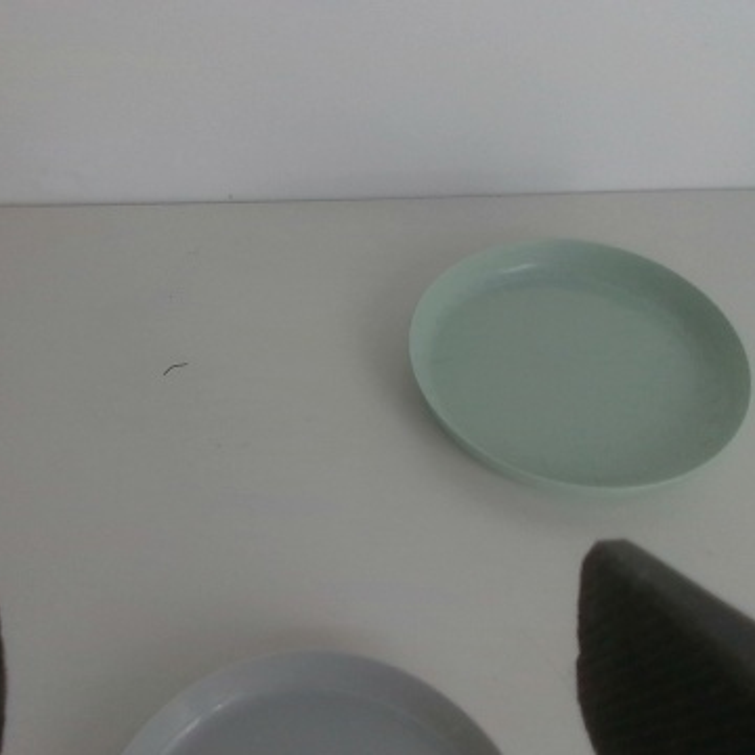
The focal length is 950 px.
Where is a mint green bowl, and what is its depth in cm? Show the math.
Pixel: (577, 353)
Edge pixels: (409, 342), (750, 388)
Apparent size = sqrt((750 - 409)**2 + (388 - 342)**2) = 344 px
Physical size ~ 19.1 cm
Depth = focal length * physical size / apparent size = 950 * 19.1 / 344 = 52.7 cm
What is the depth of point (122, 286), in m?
0.63
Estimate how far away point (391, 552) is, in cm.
49.0
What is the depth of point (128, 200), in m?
0.67
